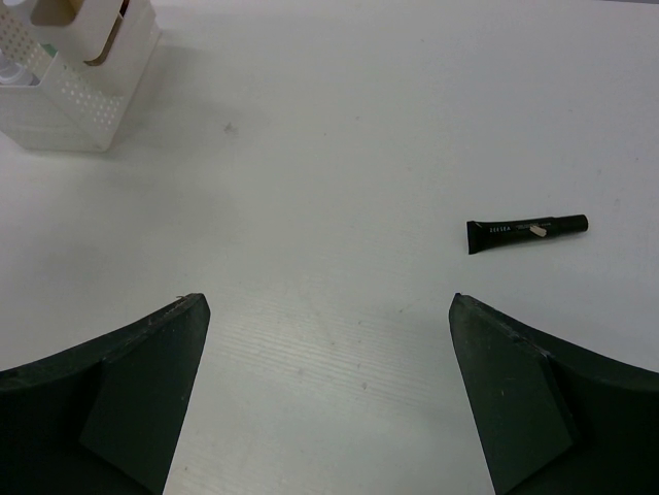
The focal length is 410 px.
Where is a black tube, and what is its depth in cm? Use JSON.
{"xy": [525, 232], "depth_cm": 33.6}
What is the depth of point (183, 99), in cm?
47.6
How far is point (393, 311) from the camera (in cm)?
33.9
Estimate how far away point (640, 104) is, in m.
0.386
